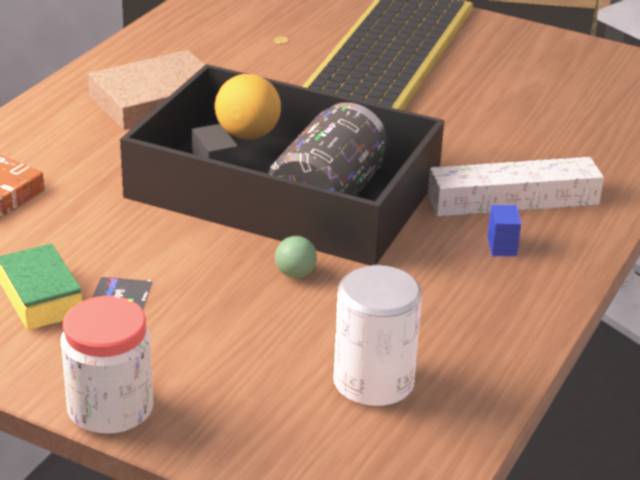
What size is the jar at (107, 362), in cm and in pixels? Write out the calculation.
True size ≈ 11.7 cm
Edges: (101, 297), (114, 432)
Apparent size = sqrt((114 - 101)^2 + (432 - 297)^2) = 136 px
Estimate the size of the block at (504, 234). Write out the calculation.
True size ≈ 5.4 cm
Edges: (504, 205), (504, 256)
Apparent size = 256 - 205 = 51 px
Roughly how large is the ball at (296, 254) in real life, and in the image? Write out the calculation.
True size ≈ 4.1 cm
Edges: (296, 236), (296, 277)
Apparent size = 277 - 236 = 41 px
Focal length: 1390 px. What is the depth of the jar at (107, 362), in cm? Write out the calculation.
Depth = focal length * true size / apparent size = 1390 * 11.7 / 136 = 119.6 cm
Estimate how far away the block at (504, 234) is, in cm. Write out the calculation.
Depth = focal length * true size / apparent size = 1390 * 5.4 / 51 = 147.2 cm
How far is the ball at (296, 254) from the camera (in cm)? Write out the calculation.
Depth = focal length * true size / apparent size = 1390 * 4.1 / 41 = 139.0 cm
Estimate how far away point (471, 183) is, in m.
1.511
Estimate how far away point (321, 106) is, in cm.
159.9
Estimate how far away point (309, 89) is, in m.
1.598
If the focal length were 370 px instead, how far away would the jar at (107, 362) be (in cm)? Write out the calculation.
Depth = focal length * true size / apparent size = 370 * 11.7 / 136 = 31.8 cm
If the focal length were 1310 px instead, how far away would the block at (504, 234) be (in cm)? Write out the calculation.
Depth = focal length * true size / apparent size = 1310 * 5.4 / 51 = 138.7 cm
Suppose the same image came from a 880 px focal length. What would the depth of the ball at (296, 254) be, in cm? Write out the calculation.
Depth = focal length * true size / apparent size = 880 * 4.1 / 41 = 88.0 cm
